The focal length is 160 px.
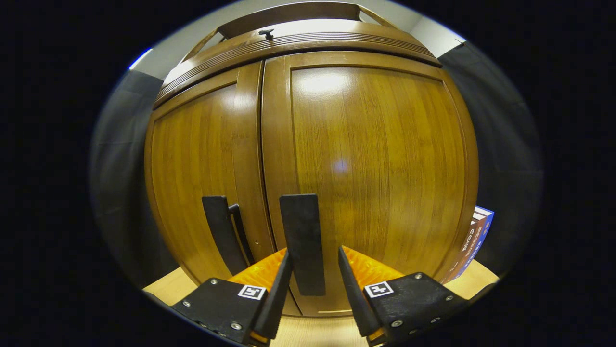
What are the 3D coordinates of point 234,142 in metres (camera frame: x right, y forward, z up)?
(-0.077, 0.143, 0.040)

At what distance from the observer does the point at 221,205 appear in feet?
0.383

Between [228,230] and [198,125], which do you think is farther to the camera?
[198,125]

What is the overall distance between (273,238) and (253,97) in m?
0.174

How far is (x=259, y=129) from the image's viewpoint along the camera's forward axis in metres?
0.141

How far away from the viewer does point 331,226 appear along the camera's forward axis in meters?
0.148

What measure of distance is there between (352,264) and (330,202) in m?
0.069

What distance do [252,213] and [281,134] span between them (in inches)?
3.68

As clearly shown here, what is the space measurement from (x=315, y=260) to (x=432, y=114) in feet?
0.713

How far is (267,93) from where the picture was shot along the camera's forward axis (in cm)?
13.6

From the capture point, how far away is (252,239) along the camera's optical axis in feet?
0.497

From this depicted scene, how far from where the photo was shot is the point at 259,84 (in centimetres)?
13.5

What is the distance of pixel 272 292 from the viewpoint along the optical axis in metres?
0.070

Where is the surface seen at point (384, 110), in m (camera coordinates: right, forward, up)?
(0.075, 0.129, 0.076)

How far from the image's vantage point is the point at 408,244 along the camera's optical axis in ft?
0.472

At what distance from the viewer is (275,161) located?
0.472 ft

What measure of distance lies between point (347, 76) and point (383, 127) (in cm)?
7.3

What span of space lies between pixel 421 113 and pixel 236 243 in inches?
9.63

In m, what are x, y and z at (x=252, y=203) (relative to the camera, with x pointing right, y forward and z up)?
(-0.057, 0.147, -0.030)

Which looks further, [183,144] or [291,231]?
[183,144]
